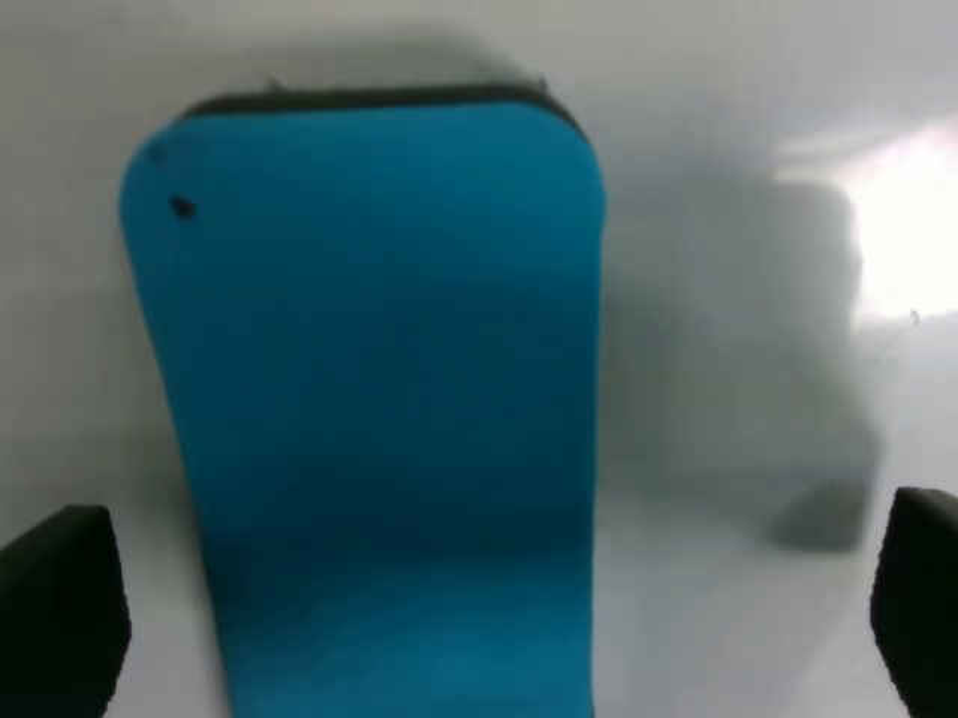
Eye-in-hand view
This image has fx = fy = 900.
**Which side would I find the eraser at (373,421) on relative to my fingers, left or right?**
Left

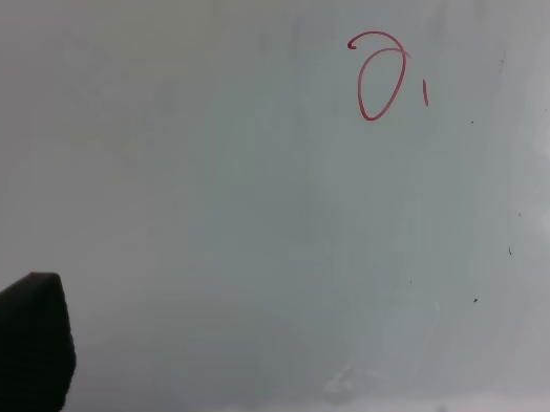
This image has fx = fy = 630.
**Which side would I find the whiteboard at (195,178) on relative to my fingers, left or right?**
Left

